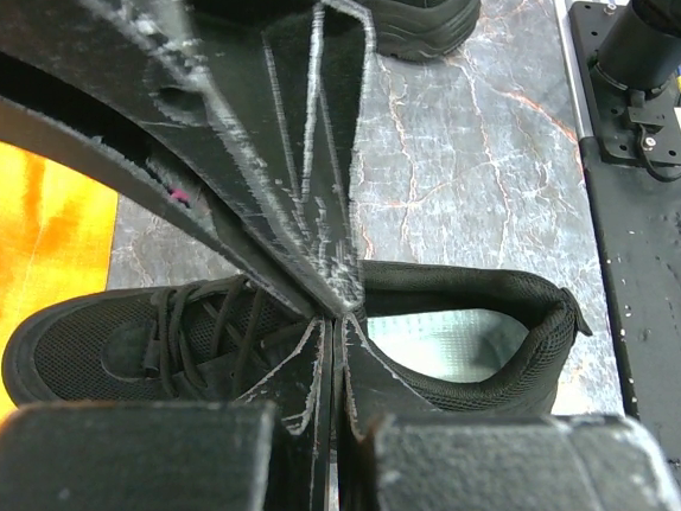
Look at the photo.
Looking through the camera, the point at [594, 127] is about 0.387 metres away.
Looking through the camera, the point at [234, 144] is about 0.088 metres away.
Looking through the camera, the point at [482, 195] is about 0.352 metres away.
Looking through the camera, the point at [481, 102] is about 0.399 metres away.
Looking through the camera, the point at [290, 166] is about 0.111 metres away.
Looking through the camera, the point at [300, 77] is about 0.108 metres away.
